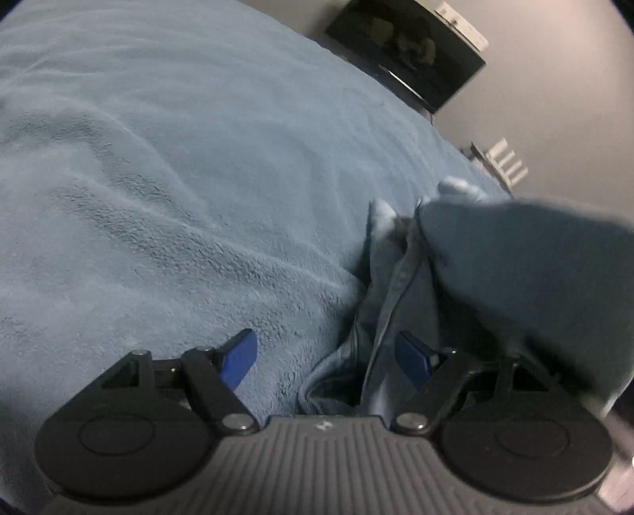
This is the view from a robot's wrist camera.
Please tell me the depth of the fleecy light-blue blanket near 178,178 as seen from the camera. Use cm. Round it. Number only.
20
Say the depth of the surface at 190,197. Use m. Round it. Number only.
0.20
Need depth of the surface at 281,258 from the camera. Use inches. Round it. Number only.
9
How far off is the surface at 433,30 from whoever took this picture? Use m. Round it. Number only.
1.10
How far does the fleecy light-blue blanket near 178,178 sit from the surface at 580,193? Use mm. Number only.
2416
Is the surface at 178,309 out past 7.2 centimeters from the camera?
Yes
